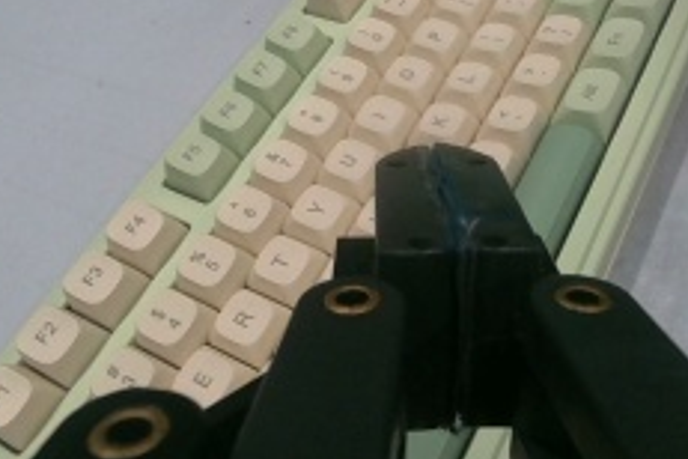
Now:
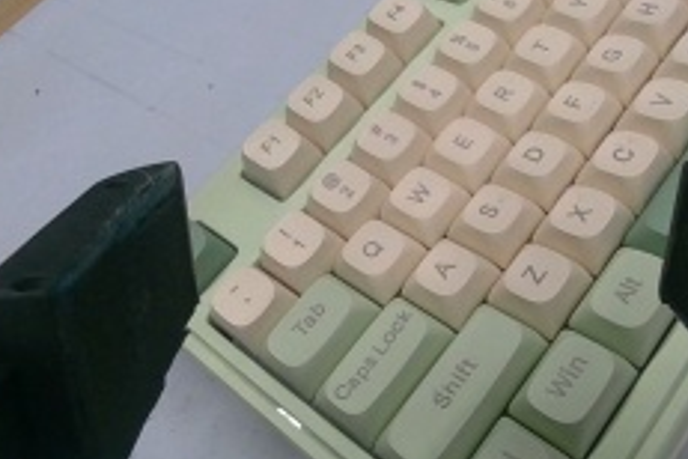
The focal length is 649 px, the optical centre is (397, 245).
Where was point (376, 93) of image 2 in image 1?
[120, 316]
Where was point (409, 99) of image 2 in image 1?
[148, 332]
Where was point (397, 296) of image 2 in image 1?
out of view
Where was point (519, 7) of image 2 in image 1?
[260, 215]
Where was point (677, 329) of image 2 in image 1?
out of view
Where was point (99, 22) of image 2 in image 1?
out of view
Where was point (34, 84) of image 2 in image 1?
out of view
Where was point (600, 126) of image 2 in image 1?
hidden
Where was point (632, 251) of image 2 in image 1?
out of view
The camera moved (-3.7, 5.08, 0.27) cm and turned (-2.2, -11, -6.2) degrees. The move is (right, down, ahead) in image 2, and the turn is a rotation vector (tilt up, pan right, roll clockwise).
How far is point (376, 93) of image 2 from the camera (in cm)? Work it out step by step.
Match in image 1: (120, 316)
Lens distortion: small
With the camera's turn undone = (120, 316) rotated by (2.2, 11, 6.2) degrees = (254, 265)
Parallax in y = 265 - 93 = 172 px
Pixels from centre = 265 - 245 = 20 px
Depth = (focal length × move down - pixels from centre × move ahead) / parallax = (649 × 5.08 - 20 × 0.27) / 172 = (3296.92 - 5.4) / 172 = 3291.52 / 172 = 19.1 cm
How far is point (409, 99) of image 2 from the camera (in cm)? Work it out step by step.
Match in image 1: (148, 332)
Lens distortion: small
With the camera's turn undone = (148, 332) rotated by (2.2, 11, 6.2) degrees = (277, 283)
Parallax in y = 283 - 99 = 184 px
Pixels from centre = 283 - 245 = 38 px
Depth = (focal length × move down - pixels from centre × move ahead) / parallax = (649 × 5.08 - 38 × 0.27) / 184 = (3296.92 - 10.26) / 184 = 3286.66 / 184 = 17.9 cm
